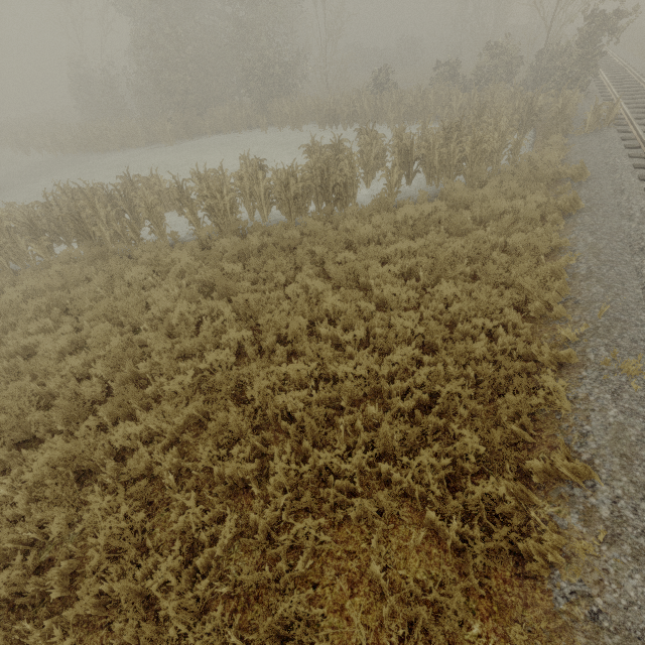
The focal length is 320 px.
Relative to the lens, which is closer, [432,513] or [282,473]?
[432,513]

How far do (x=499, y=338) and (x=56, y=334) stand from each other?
9.34 metres

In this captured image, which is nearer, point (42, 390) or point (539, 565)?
point (539, 565)

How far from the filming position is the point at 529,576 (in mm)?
3480

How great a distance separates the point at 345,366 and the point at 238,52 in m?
30.4

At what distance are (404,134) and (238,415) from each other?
12.2 metres

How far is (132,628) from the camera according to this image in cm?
356

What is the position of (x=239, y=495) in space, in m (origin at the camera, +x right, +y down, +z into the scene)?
(-1.19, 2.47, 4.60)

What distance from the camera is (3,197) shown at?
18.8 meters

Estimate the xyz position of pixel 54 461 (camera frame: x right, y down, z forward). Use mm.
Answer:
(-4029, 2086, 4855)

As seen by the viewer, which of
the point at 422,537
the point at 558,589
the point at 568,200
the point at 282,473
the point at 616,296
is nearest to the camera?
the point at 558,589

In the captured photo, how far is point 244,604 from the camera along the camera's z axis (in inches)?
145

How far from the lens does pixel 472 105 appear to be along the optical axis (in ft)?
52.3

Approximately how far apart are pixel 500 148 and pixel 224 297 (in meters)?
11.5

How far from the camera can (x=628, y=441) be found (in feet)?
13.2

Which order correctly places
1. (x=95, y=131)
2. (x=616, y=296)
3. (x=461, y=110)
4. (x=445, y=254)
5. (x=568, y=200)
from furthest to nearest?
(x=95, y=131) → (x=461, y=110) → (x=568, y=200) → (x=445, y=254) → (x=616, y=296)

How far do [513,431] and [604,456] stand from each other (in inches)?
38.7

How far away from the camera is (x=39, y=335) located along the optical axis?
7.50m

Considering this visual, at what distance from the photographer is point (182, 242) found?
36.8ft

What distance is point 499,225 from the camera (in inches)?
347

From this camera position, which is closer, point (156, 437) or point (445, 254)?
point (156, 437)
